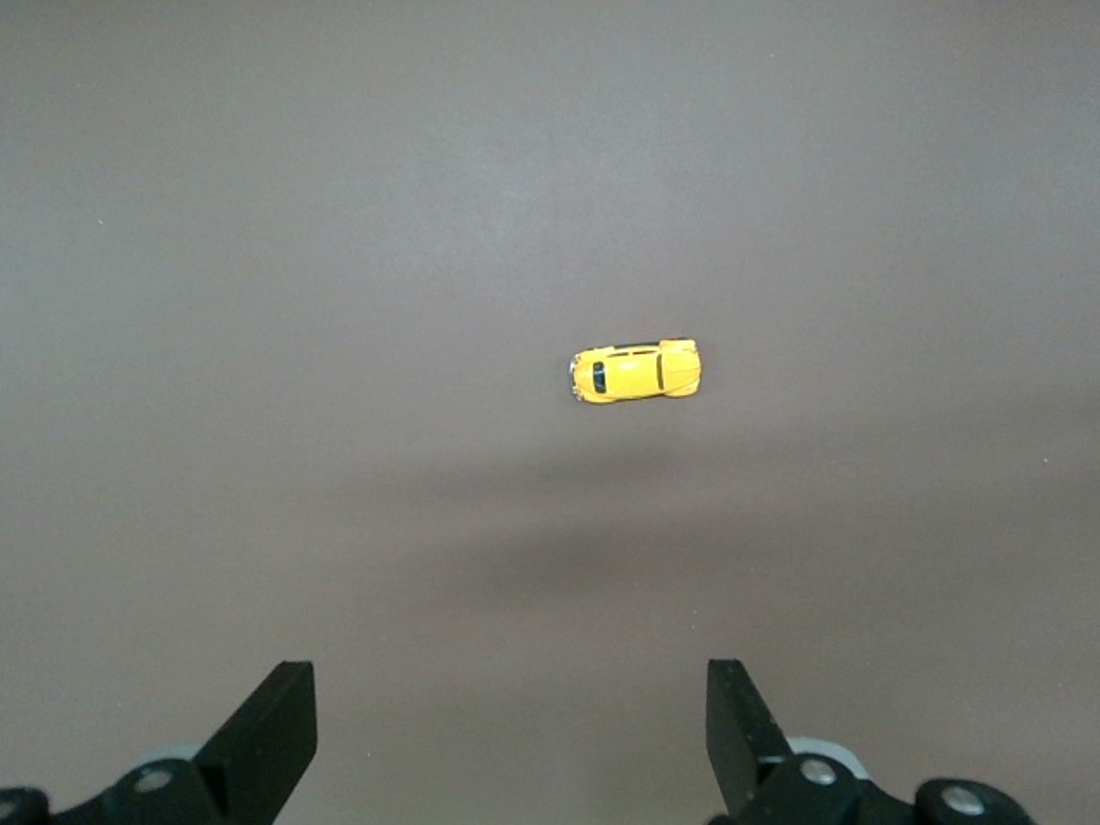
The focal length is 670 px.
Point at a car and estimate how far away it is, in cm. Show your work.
Pixel: (635, 368)
Edge pixels: (571, 377), (701, 366)
Span in the image = sqrt((701 - 571)^2 + (377 - 366)^2) = 130 px
Physical span ≈ 10.8 cm
Depth = focal length * physical span / span in the image = 670 * 10.8 / 130 = 55.7 cm
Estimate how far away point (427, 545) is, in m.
0.603
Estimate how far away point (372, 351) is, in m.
0.574
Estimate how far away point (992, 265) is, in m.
0.560
